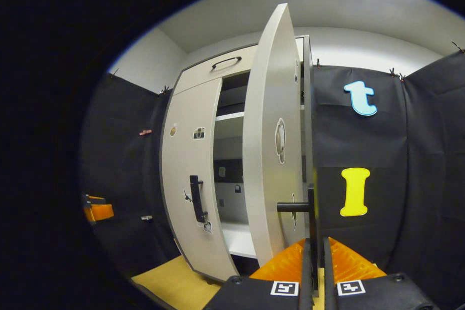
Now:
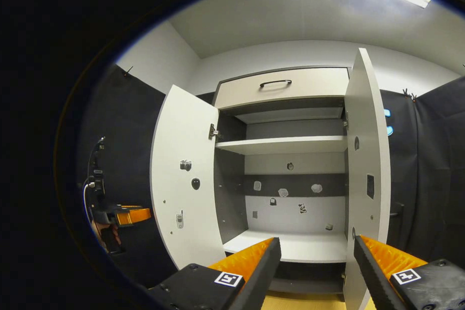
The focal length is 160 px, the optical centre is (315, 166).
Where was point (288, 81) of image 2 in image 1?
[238, 58]
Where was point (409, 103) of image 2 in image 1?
[396, 83]
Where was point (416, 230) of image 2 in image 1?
[407, 224]
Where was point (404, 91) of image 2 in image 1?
[391, 71]
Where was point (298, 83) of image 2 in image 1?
[247, 58]
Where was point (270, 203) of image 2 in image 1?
[235, 190]
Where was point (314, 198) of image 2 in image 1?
hidden
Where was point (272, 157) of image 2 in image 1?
[235, 142]
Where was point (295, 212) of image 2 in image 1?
hidden
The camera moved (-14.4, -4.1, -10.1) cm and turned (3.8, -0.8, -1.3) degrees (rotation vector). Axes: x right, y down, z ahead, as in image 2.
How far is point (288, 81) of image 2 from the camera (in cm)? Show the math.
Match in image 1: (238, 58)
Lens distortion: too large to triangulate
Depth ≈ 49.3 cm
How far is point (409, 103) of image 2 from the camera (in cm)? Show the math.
Match in image 1: (396, 83)
Lens distortion: too large to triangulate
Depth ≈ 107.4 cm
